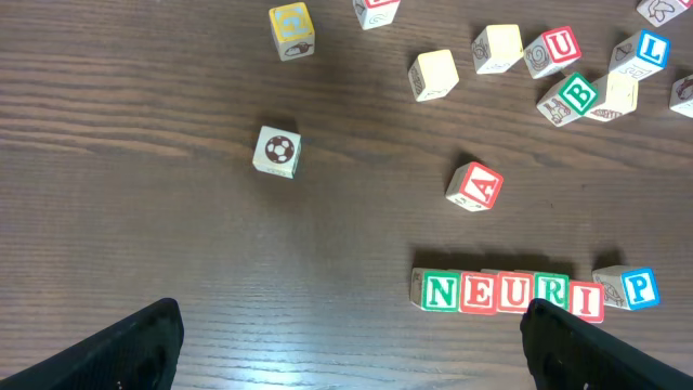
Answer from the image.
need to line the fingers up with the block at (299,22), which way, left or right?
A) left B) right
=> A
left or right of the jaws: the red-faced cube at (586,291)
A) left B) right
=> B
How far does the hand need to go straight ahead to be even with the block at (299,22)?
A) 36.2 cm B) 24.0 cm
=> B
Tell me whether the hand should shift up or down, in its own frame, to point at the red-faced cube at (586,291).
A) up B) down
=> B
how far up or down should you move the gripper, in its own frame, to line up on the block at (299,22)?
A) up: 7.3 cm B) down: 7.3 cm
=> A
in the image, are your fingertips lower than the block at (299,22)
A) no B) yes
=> B
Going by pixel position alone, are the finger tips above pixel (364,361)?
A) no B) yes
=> B
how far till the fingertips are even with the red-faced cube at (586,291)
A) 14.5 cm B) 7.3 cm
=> A
